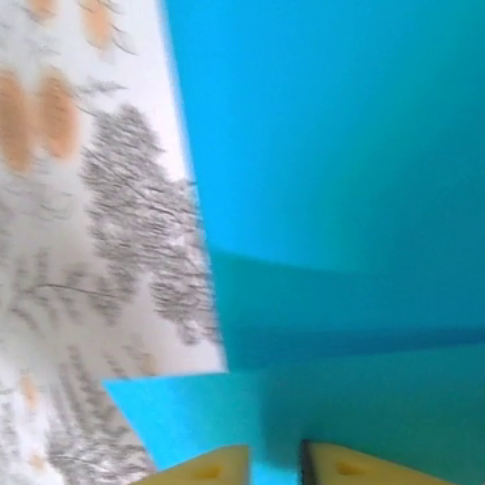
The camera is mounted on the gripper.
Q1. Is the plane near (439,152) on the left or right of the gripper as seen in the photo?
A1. Looks like right.

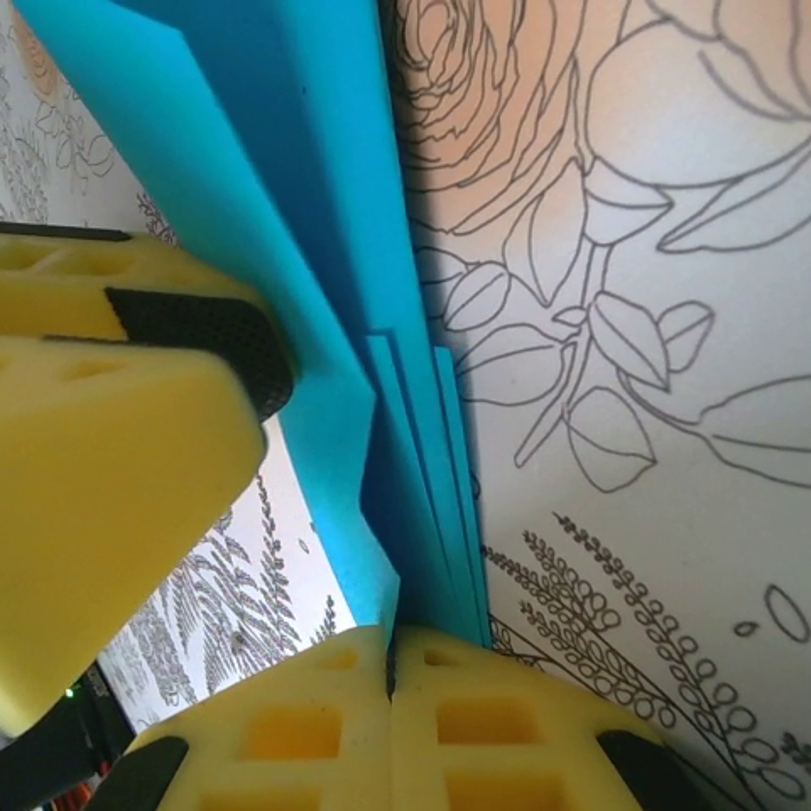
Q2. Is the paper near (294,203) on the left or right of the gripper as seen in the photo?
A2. Looks like left.

